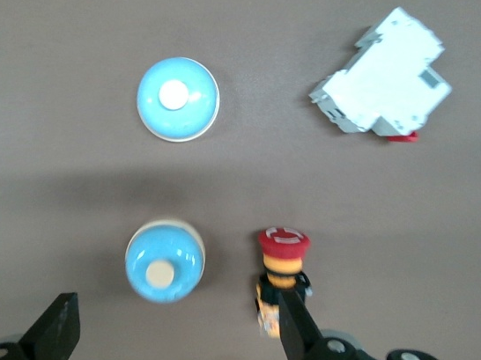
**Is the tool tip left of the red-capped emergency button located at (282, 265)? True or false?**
True.

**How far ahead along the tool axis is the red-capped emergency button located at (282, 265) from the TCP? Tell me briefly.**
8.4cm in the pointing direction.

